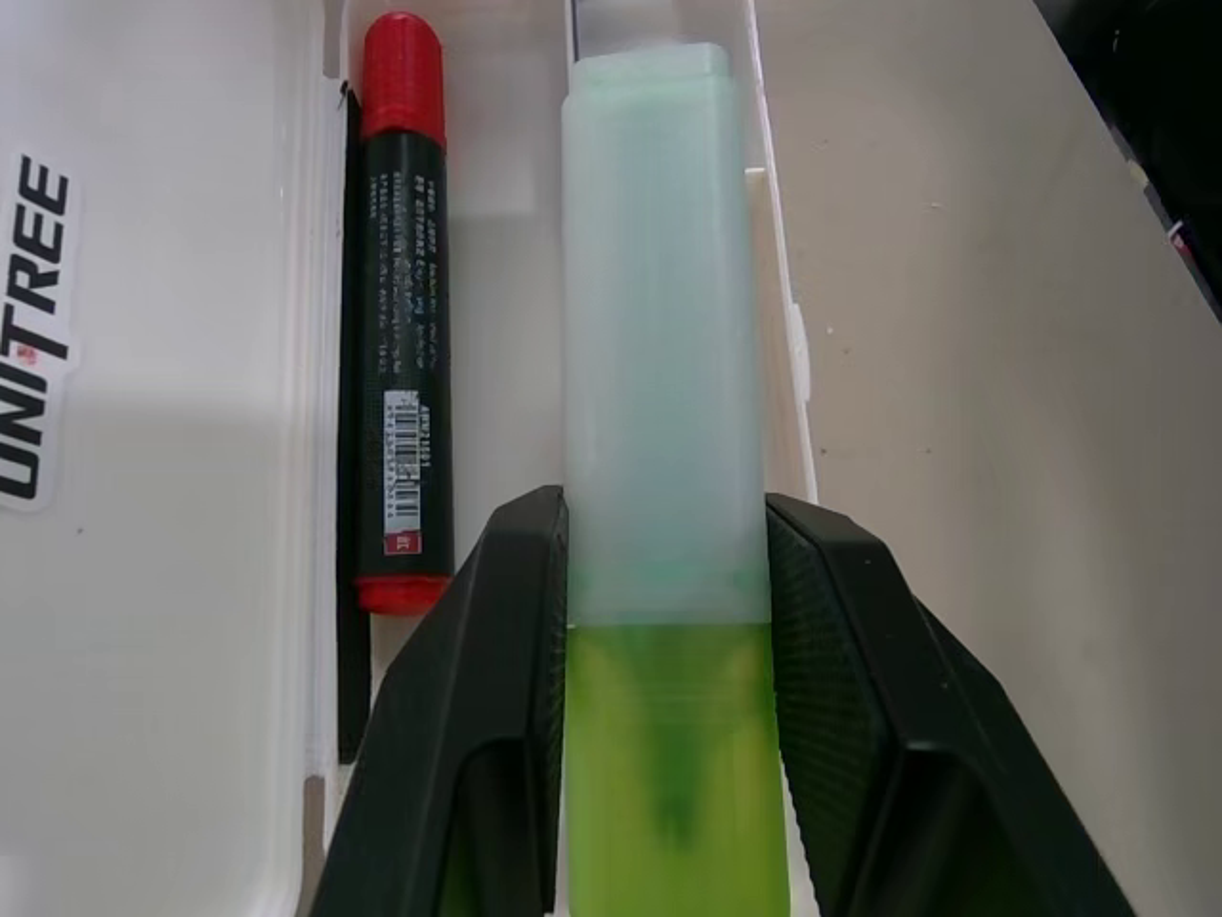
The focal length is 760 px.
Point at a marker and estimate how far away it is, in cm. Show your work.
Pixel: (405, 507)
Edge pixels: (361, 313), (447, 314)
Size in the image = √((447 − 361)² + (314 − 313)²) = 86 px
True size ≈ 1.6 cm
Distance from the camera = focal length × true size ÷ size in the image = 760 × 1.6 ÷ 86 = 14.1 cm
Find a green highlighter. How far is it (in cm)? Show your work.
Pixel: (673, 763)
Edge pixels: (565, 487), (761, 479)
Size in the image = √((761 − 565)² + (487 − 479)²) = 196 px
True size ≈ 2.4 cm
Distance from the camera = focal length × true size ÷ size in the image = 760 × 2.4 ÷ 196 = 9.3 cm
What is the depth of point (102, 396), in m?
0.116
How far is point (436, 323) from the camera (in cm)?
14.6
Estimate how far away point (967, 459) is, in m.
0.180
